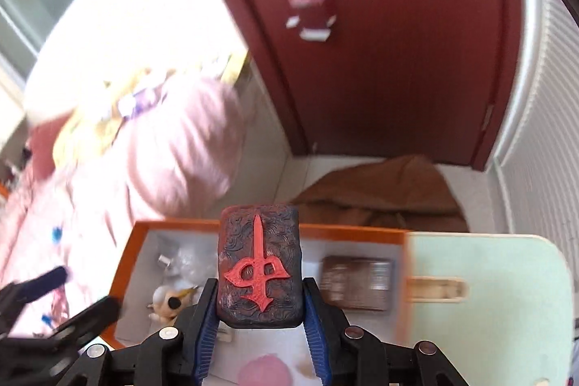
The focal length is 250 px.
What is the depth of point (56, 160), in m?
0.883
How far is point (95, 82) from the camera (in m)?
0.783
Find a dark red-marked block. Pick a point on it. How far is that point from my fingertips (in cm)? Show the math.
Where the fingertips would meet: at (262, 290), depth: about 12.9 cm
Dark red-marked block: at (259, 248), depth: about 10.7 cm
Ahead = object depth - fingertip depth = 10.7 - 12.9 = -2.2 cm
Right of the fingertips: about -0.2 cm
Down from the fingertips: about -2.5 cm
Distance = sqrt(ahead^2 + right^2 + down^2) = sqrt((-2.2)^2 + (-0.2)^2 + (-2.5)^2) = 3.3 cm
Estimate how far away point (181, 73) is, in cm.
66.3
